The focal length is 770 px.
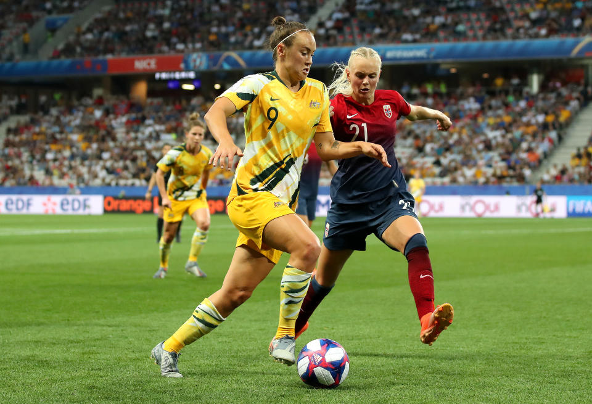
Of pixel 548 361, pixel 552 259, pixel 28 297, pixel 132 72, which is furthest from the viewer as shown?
pixel 132 72

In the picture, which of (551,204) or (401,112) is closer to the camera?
(401,112)

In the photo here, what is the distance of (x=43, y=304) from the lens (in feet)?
28.8

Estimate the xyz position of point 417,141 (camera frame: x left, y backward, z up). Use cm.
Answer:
(-616, -3903, 306)

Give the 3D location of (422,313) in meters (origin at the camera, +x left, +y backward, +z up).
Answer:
(-0.81, -4.96, -0.72)

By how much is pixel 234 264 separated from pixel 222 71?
144ft

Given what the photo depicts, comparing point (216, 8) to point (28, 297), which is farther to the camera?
point (216, 8)

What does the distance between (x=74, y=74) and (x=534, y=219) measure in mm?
30335

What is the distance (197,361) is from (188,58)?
40935mm

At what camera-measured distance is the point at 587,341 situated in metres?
6.44

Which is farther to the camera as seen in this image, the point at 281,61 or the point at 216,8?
the point at 216,8

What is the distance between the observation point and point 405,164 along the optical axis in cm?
3769

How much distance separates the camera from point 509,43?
39.5 meters

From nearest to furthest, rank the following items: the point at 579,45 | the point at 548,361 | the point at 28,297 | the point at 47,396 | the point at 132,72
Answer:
1. the point at 47,396
2. the point at 548,361
3. the point at 28,297
4. the point at 579,45
5. the point at 132,72

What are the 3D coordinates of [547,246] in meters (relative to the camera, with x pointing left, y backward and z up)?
(-5.67, -17.41, -1.00)

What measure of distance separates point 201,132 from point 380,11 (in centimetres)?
3480

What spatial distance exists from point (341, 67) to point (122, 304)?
4.17 metres

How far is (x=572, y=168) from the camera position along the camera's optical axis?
3394 cm

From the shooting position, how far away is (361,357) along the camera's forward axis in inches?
230

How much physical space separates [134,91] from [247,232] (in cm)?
4779

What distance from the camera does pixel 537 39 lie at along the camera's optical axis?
38812 mm

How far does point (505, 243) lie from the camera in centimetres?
1827

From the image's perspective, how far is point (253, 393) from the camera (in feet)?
15.3
